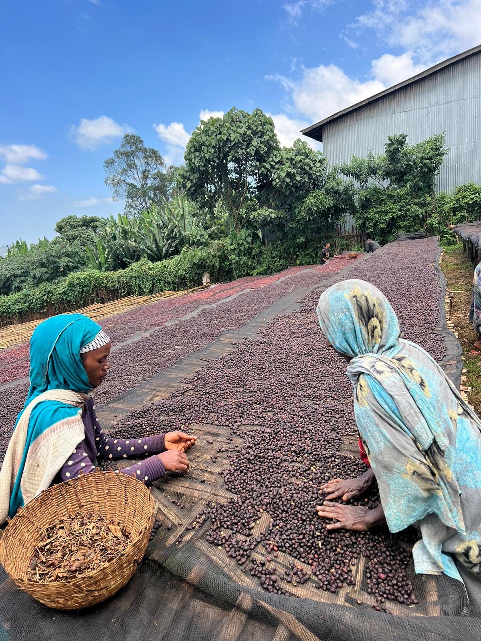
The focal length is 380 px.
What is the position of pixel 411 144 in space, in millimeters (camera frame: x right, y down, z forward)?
(7943, -8185, 17594)

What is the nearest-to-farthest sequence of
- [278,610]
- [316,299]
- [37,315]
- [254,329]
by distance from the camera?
[278,610]
[254,329]
[316,299]
[37,315]

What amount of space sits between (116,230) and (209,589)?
19303mm

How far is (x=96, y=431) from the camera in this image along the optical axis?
225 cm

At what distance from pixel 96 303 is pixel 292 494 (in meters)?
17.5

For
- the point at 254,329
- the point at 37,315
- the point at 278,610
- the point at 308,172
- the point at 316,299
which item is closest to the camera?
the point at 278,610

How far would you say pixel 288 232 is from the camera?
17.2 m

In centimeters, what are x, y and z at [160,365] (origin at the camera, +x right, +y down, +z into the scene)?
(-103, 57, 485)

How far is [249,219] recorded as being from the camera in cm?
1678

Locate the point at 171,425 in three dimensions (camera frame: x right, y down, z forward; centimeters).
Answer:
(-49, 76, 273)

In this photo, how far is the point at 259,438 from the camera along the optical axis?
8.00ft

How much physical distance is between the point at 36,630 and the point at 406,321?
4331mm

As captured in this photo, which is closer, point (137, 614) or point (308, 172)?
point (137, 614)

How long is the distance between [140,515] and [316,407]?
5.17 ft

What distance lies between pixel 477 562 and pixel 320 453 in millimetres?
907

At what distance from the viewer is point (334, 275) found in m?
9.43

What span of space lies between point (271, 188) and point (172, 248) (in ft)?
17.7

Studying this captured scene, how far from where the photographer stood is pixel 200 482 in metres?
2.08

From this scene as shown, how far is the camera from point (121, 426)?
109 inches

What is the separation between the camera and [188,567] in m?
1.51

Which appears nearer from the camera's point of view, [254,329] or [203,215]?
[254,329]

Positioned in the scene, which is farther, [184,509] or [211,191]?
[211,191]

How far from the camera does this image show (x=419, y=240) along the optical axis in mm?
13867
